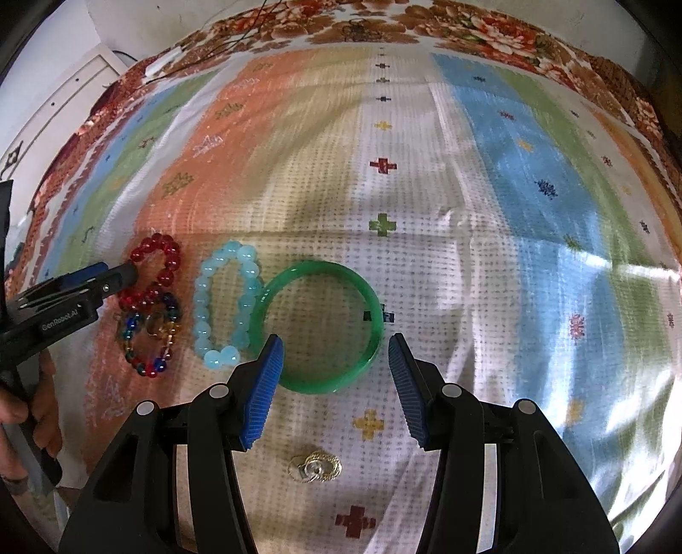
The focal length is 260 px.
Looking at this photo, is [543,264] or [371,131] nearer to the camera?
[543,264]

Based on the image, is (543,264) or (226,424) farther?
(543,264)

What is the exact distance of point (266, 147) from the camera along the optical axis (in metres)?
0.210

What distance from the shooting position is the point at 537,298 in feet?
0.417

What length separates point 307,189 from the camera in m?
0.180

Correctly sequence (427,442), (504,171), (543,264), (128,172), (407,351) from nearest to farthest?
(427,442) → (407,351) → (543,264) → (504,171) → (128,172)

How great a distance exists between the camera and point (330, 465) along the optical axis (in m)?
0.109

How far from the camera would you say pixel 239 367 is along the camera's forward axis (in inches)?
3.60

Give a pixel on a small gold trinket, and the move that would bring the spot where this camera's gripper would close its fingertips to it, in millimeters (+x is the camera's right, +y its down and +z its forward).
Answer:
(316,468), offset (-13, 60, -21)

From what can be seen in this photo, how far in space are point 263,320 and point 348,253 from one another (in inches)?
2.48

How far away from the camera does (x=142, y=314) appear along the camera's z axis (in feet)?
0.519

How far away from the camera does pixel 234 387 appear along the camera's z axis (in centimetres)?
8.0

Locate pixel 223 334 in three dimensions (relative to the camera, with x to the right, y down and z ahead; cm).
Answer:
(-7.0, 3.3, 14.5)

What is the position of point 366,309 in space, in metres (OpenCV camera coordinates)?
(0.014, 0.016, 0.141)

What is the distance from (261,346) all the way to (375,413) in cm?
7.2

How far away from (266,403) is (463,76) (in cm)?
42.6

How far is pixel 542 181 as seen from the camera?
163 millimetres

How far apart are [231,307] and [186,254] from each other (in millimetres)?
65

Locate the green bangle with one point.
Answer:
(318, 326)
